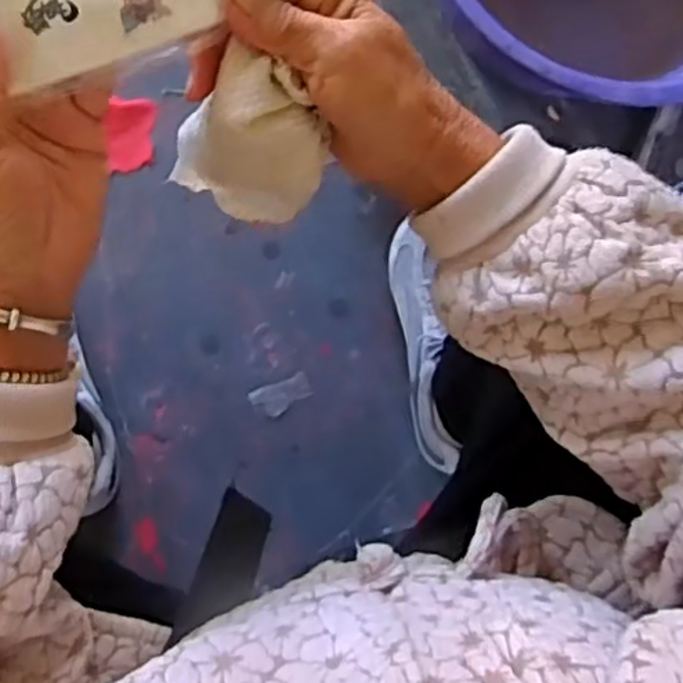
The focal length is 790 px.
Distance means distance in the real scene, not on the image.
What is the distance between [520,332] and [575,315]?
0.082ft

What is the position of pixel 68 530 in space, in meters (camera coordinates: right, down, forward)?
(-0.106, 0.072, 0.310)

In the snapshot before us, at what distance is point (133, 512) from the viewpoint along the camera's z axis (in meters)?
0.77

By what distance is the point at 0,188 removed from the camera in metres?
0.27

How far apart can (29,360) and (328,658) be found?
15.5cm

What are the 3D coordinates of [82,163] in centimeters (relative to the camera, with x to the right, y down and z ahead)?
(-10.8, -7.3, 31.1)

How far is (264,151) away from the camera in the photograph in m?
0.32

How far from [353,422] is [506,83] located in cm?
35.7

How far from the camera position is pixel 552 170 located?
337 mm

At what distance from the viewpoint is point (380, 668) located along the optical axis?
272 mm

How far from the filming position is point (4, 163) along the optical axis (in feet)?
0.88

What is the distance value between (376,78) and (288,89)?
0.04m

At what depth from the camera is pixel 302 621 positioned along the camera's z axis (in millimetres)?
316

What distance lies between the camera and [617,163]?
1.113ft

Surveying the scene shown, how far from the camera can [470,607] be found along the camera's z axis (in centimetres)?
32.1

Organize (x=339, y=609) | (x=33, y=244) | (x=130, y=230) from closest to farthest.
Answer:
(x=33, y=244) < (x=339, y=609) < (x=130, y=230)

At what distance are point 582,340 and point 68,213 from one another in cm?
21.6

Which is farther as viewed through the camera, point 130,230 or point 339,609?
point 130,230

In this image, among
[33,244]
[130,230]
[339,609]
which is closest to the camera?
[33,244]

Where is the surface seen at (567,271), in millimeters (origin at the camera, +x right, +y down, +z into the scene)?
(85, -29, 319)

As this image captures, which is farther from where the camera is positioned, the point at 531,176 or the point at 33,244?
the point at 531,176

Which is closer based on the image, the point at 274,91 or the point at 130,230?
the point at 274,91

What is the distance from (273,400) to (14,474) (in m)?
0.51
